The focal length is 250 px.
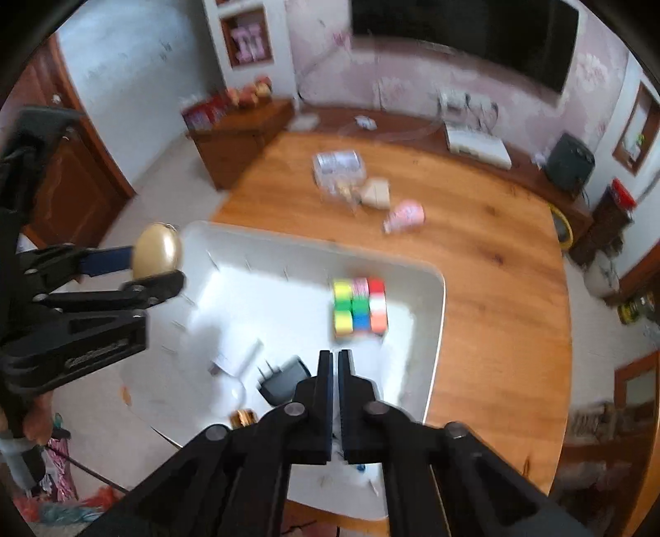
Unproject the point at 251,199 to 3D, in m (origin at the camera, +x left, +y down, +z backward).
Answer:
(0.150, -0.167, -0.421)

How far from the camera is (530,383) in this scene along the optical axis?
0.25 m

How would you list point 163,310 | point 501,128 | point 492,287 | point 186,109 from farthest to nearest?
point 501,128 → point 186,109 → point 492,287 → point 163,310

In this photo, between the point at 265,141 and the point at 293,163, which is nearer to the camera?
the point at 293,163

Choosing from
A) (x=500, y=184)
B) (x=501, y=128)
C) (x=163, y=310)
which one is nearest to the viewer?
(x=163, y=310)

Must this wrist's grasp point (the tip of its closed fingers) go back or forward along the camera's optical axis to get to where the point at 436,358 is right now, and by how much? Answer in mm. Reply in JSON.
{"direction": "forward", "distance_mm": 71}

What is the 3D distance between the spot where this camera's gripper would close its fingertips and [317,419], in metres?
0.05

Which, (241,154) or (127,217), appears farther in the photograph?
(127,217)

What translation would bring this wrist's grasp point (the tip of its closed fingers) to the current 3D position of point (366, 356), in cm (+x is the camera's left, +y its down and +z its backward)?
(-3.6, 3.8, -16.0)

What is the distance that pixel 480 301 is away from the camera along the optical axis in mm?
313

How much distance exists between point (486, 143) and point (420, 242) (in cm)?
105.0

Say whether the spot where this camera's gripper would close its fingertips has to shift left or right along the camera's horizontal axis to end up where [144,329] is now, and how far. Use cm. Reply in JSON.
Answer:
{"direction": "left", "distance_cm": 8.7}

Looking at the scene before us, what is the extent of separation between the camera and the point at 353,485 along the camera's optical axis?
0.710 feet

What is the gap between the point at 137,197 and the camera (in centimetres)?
154.6

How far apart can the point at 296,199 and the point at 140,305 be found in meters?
0.35

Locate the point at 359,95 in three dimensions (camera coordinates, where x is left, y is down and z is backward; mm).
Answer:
(-139, -1089, -1102)

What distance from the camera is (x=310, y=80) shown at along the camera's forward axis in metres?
1.07

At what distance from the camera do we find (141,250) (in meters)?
0.15

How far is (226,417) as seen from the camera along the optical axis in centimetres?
25.9

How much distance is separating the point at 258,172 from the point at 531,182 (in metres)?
1.20

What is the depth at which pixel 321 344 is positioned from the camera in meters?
0.30

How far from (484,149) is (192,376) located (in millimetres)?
1315

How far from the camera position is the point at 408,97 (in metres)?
1.02

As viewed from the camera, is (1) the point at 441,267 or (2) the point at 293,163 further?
(2) the point at 293,163

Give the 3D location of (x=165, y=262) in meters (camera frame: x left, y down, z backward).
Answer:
(0.113, -0.020, -0.143)

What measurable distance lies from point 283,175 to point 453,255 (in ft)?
1.10

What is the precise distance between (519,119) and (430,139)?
1.921ft
